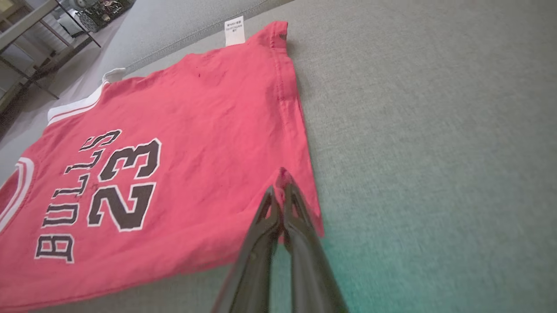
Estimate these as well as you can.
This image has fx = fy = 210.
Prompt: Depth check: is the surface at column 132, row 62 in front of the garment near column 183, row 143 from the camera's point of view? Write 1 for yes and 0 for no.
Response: 0

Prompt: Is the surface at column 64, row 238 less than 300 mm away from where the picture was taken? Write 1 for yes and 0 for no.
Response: 1

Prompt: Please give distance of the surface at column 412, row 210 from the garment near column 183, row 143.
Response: ~191 mm

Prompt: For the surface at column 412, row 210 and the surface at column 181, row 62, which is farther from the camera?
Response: the surface at column 181, row 62

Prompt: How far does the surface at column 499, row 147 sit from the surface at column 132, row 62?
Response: ~677 mm

